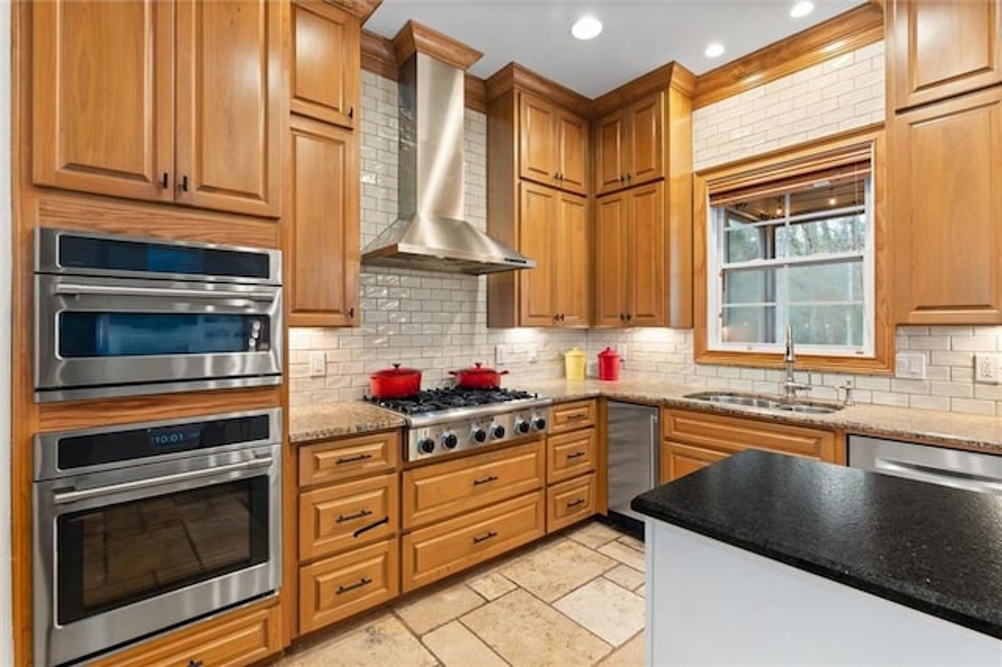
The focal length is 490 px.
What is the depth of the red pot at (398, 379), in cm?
280.9
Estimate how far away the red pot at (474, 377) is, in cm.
316.6
